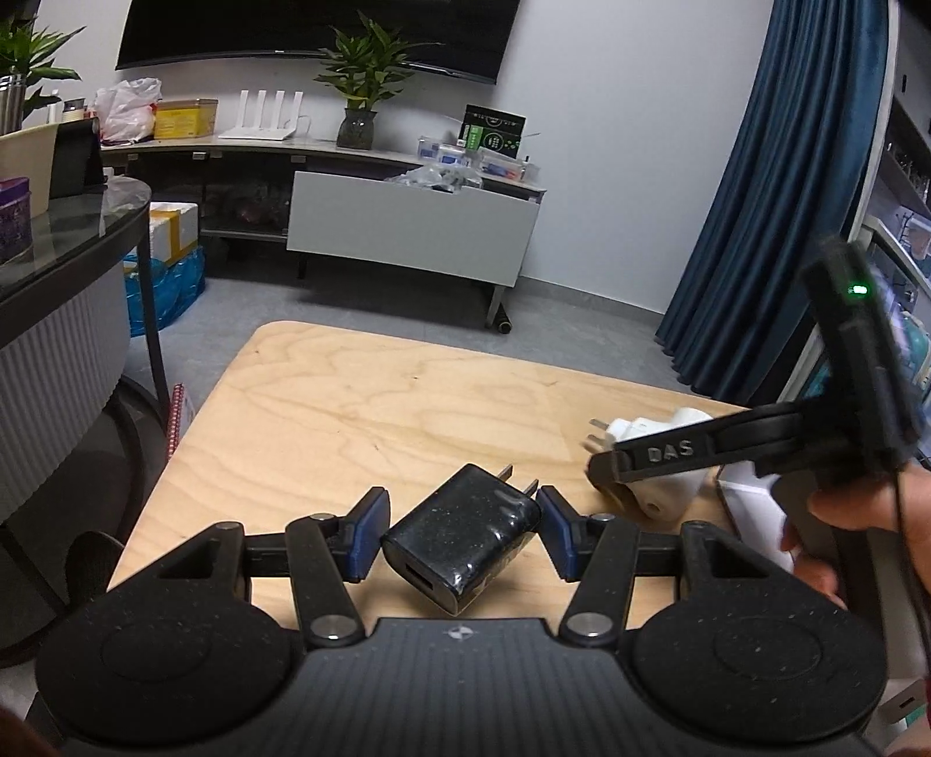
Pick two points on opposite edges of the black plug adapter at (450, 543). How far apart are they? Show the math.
Physical size ~ 4.6 cm
Opposite edges: (412, 585), (507, 484)
Size in pixels = sqrt((507 - 412)**2 + (585 - 484)**2) = 139 px
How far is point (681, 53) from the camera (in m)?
1.015
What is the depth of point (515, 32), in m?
1.035
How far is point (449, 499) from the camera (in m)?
0.138
